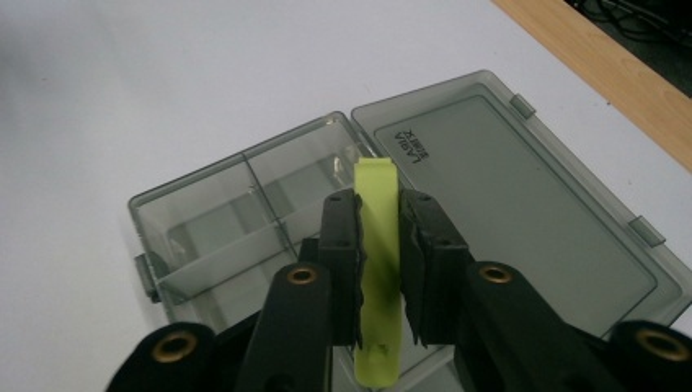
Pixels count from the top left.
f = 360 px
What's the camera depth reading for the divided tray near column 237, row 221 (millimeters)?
225

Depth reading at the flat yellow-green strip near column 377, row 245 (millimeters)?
89

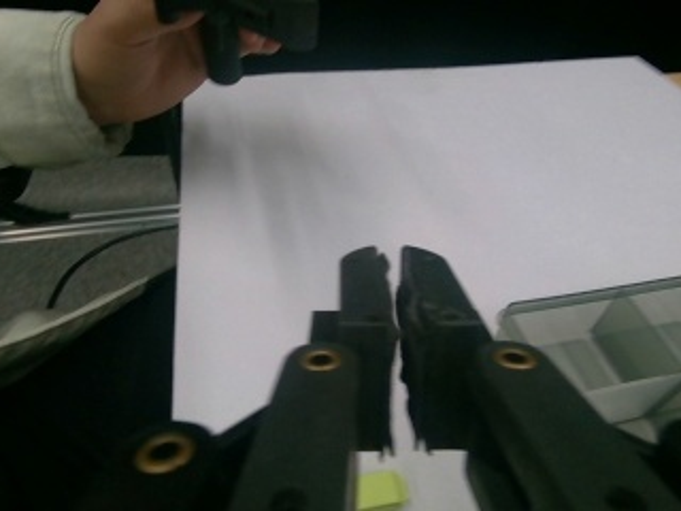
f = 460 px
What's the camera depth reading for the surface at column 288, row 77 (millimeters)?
454

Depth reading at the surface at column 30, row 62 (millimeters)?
281

